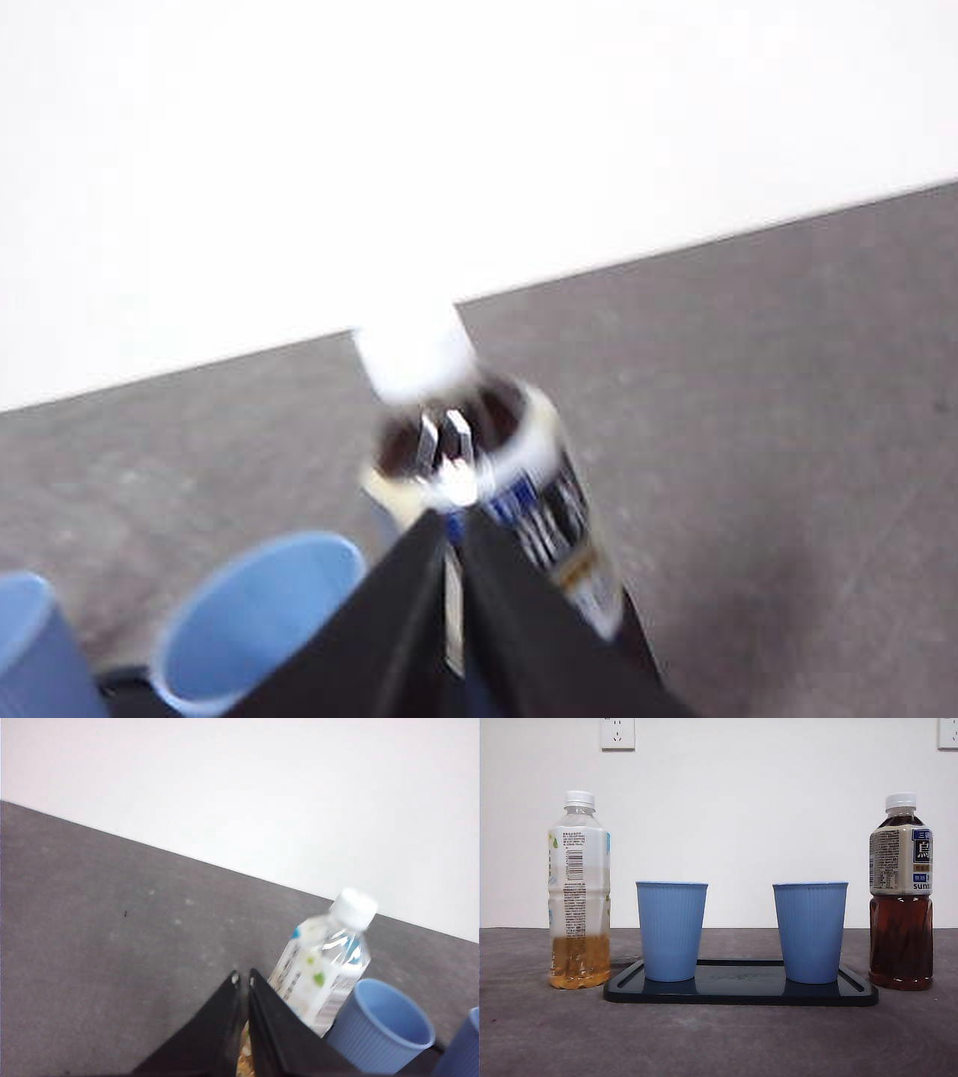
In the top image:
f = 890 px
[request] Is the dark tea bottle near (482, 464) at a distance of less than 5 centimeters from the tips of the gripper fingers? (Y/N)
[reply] N
